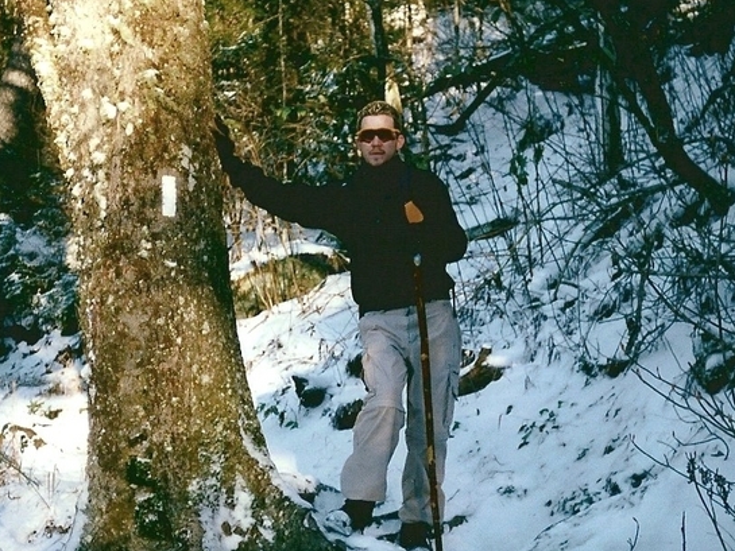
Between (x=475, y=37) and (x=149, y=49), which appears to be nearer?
(x=149, y=49)

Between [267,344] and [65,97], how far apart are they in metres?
5.33

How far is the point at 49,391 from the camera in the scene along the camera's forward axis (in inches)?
363

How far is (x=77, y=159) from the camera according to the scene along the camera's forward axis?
3894 millimetres

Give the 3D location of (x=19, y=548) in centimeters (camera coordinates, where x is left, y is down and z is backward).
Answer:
(204, 160, -568)

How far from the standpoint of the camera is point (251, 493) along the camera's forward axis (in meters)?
3.92

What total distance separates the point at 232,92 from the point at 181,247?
620cm

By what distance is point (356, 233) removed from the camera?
15.4 feet

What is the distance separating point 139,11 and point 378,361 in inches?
72.6

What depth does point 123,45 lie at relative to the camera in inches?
150

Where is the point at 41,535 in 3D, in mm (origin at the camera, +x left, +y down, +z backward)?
(1961, 1564, -5829)

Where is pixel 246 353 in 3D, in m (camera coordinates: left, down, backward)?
(1.14, 0.74, -9.20)

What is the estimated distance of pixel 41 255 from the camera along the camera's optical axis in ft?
35.2

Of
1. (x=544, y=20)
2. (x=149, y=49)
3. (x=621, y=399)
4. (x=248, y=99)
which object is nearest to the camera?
(x=149, y=49)

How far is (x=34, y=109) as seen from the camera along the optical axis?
439 inches

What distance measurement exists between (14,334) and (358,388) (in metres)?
4.65

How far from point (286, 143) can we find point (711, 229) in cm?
501

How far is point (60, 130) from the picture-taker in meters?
3.97

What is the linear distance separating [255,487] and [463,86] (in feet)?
14.6

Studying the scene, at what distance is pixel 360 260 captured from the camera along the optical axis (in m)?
4.72

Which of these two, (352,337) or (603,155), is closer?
(603,155)

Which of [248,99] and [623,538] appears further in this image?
[248,99]

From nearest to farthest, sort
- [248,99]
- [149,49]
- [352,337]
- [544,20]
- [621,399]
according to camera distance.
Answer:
[149,49]
[621,399]
[544,20]
[352,337]
[248,99]
